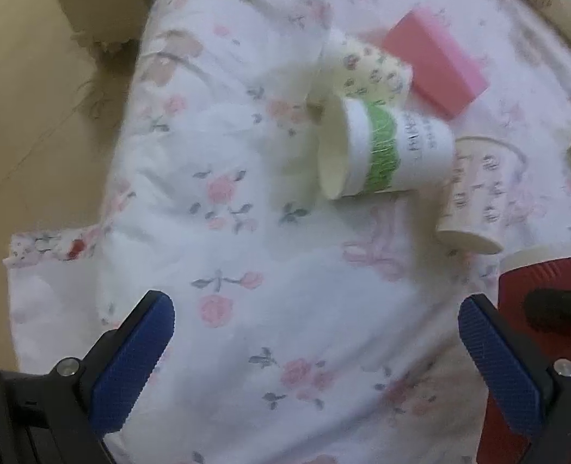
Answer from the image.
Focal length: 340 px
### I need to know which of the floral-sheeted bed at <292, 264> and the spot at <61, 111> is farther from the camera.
Seen from the camera, of the floral-sheeted bed at <292, 264> and the spot at <61, 111> the further one is the spot at <61, 111>.

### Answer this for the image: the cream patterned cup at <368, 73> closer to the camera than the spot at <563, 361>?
no

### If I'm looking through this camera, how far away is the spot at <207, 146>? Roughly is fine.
The scene depth at the spot at <207, 146> is 24 cm.

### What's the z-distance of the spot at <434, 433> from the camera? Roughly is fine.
Along the camera's viewing axis, the spot at <434, 433> is 19 cm out.

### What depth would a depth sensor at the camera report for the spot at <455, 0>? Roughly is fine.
The distance between the lens and the spot at <455, 0> is 33 cm.

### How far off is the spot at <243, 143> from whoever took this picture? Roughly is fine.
The distance from the camera to the spot at <243, 143> comes out to 24 cm.

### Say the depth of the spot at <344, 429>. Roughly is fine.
From the viewpoint of this photo, the spot at <344, 429> is 19 cm away.

